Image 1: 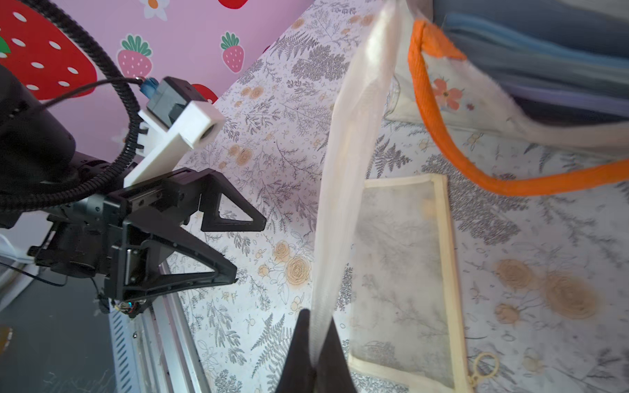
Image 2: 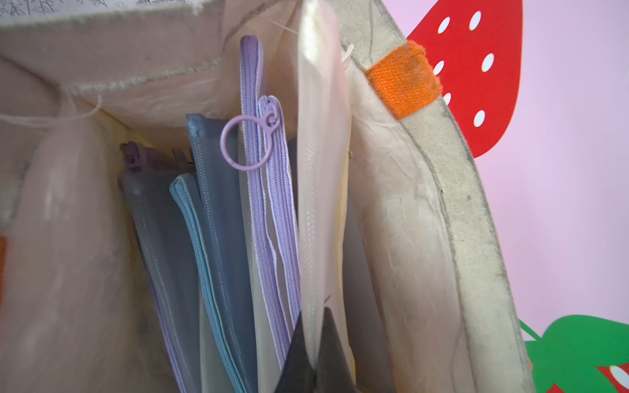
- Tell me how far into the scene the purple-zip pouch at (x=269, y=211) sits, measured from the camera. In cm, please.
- 11.0 cm, roughly.
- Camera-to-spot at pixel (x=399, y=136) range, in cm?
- Depth: 16.9 cm.
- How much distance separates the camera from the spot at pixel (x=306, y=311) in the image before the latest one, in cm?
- Roughly 9.1 cm.
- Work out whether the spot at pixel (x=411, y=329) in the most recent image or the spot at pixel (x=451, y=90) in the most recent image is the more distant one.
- the spot at pixel (x=451, y=90) in the most recent image
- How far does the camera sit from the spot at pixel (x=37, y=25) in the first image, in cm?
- 42.4 cm.
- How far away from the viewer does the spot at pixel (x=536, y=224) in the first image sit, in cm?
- The spot at pixel (x=536, y=224) in the first image sits about 26.2 cm away.
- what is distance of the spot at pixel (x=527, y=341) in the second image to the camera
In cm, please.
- 22.6 cm from the camera.
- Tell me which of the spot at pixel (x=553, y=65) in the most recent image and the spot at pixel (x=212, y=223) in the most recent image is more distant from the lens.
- The spot at pixel (x=553, y=65) in the most recent image, I'd say.
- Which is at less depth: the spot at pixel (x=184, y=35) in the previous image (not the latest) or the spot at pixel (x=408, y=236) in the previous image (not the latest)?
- The nearer one is the spot at pixel (x=408, y=236) in the previous image (not the latest).
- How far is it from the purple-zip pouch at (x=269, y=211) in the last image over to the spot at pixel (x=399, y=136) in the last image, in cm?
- Around 11.2 cm.
